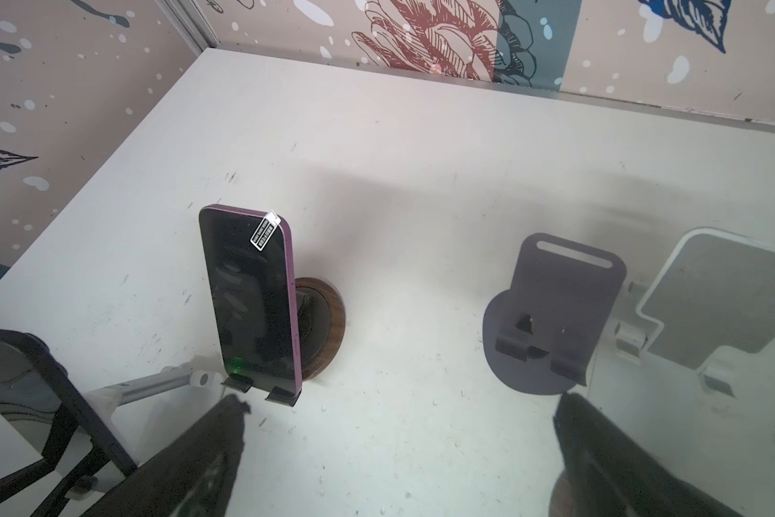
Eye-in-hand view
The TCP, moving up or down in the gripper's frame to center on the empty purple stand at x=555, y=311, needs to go 52 millimetres down.
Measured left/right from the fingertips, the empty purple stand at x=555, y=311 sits 99 millimetres to the right.
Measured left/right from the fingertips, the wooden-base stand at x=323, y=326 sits 76 millimetres to the left.
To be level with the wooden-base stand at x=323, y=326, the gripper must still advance 169 millimetres.
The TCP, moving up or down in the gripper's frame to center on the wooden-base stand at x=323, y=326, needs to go 125 millimetres down.
